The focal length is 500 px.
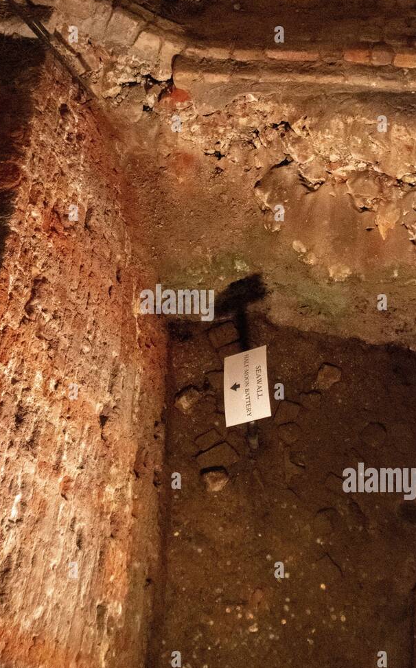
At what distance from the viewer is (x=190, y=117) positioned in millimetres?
3367

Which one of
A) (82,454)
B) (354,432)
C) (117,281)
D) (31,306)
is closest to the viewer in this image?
(31,306)

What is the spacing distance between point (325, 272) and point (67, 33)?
2.41 m

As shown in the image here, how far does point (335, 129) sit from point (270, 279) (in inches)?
51.5

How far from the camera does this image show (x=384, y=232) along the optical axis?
366cm

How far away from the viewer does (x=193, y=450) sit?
159 inches

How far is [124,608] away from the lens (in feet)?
10.5

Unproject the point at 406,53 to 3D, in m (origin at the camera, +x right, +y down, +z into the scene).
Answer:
(1.15, -1.63, 3.02)

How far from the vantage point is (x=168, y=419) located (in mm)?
4142

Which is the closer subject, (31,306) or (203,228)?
(31,306)

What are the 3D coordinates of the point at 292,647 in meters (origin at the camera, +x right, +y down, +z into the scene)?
(0.57, 2.14, 3.47)

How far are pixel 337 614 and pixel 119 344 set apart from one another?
7.92ft

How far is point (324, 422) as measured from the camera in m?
4.11

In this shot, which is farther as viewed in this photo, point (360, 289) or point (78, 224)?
point (360, 289)

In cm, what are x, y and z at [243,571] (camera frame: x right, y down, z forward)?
(25, 172, 367)

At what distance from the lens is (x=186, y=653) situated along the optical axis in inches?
136

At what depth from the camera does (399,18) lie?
3.25 meters

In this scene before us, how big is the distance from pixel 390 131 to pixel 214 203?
130 cm

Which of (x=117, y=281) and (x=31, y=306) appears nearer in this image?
(x=31, y=306)

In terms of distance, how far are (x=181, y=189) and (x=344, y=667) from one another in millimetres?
3527

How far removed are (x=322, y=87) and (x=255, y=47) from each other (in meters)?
0.47

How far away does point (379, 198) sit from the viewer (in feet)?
11.6

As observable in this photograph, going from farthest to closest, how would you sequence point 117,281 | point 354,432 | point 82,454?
point 354,432, point 117,281, point 82,454
